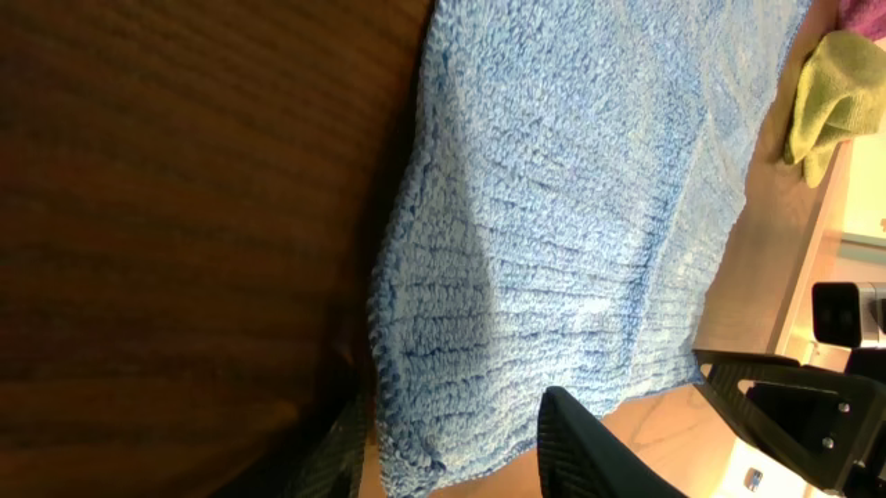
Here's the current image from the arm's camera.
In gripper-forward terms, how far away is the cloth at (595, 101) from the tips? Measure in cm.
Close to 7.5 cm.
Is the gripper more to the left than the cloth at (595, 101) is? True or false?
True.
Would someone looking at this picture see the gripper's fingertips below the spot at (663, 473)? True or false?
False.
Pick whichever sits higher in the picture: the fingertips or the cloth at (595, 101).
The cloth at (595, 101) is higher in the picture.
